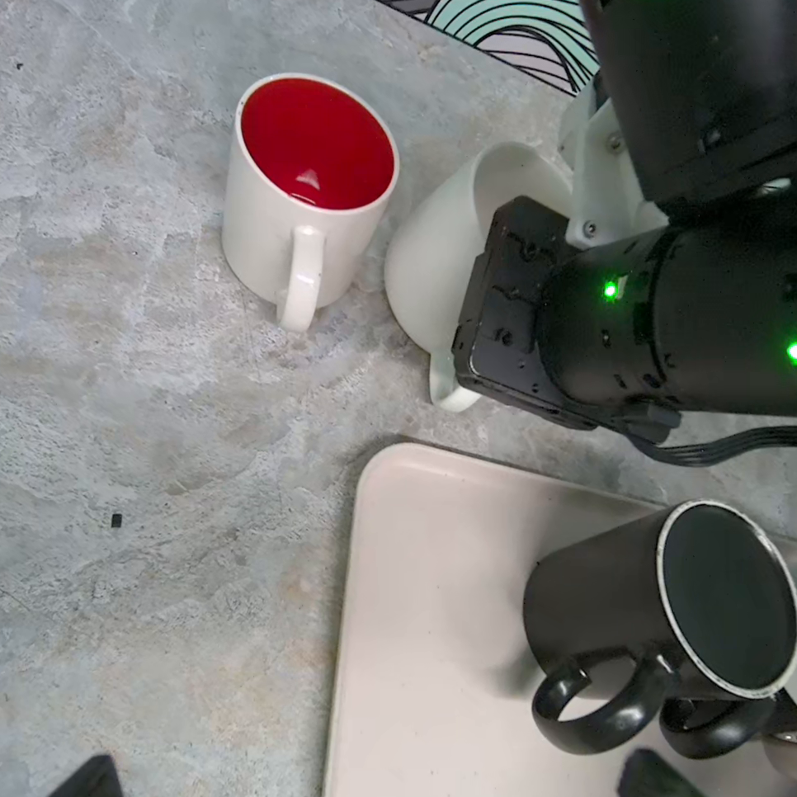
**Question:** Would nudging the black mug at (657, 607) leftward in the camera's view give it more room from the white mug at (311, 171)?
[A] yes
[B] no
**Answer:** B

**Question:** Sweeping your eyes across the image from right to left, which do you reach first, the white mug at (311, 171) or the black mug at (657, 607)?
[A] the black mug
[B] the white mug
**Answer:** A

